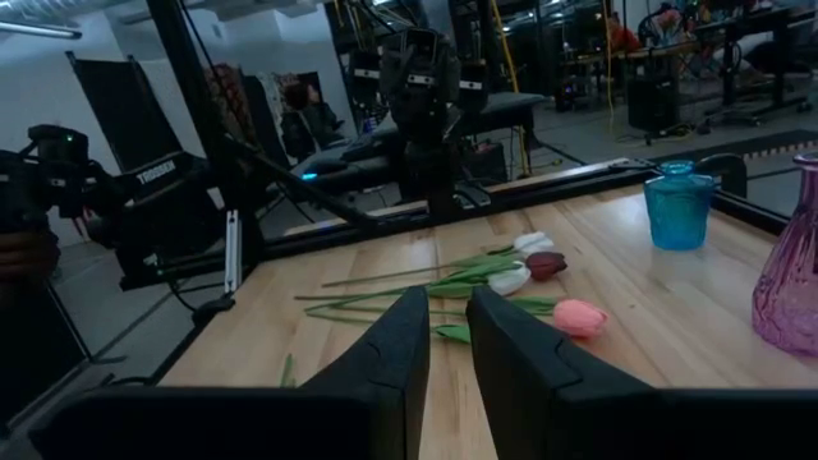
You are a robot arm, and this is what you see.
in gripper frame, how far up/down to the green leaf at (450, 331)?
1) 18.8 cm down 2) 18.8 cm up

1)

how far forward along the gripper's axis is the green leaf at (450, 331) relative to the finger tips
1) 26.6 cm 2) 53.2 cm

1)

